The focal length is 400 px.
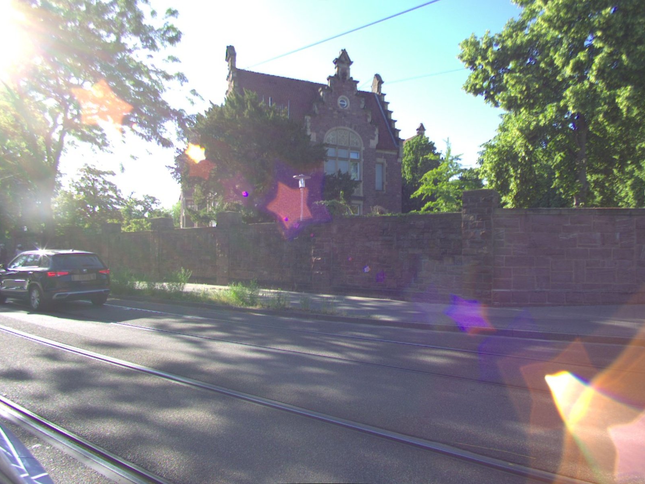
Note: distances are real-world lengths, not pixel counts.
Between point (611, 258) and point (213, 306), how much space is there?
9835mm

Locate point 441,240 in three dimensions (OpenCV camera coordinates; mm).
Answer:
(3072, -26, 10364)

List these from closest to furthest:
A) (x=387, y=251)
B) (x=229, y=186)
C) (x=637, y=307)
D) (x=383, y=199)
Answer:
(x=637, y=307), (x=387, y=251), (x=229, y=186), (x=383, y=199)

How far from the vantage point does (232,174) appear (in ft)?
75.3

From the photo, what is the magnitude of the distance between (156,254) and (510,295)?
14.9 meters

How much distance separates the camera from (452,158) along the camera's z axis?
4714cm

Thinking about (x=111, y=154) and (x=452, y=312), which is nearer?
(x=452, y=312)

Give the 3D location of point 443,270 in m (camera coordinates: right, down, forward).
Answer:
(3.11, 0.71, 10.29)

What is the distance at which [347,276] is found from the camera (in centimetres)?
1208

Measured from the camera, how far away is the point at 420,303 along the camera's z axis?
10559 mm

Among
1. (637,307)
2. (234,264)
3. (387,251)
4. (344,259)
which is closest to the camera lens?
(637,307)

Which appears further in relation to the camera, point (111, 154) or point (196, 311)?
point (111, 154)

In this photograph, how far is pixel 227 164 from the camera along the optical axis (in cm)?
2269

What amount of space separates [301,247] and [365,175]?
74.5ft

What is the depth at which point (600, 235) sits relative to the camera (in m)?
9.38

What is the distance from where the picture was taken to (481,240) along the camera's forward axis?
9715 mm

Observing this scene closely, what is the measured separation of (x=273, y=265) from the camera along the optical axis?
13.9 meters

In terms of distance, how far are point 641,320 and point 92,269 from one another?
12320mm

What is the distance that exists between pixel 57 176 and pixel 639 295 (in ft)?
67.4

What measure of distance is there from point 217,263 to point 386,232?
24.1ft

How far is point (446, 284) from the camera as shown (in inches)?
404

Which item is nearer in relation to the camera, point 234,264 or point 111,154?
point 234,264

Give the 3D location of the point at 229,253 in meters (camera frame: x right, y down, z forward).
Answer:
(-3.54, 0.42, 15.32)
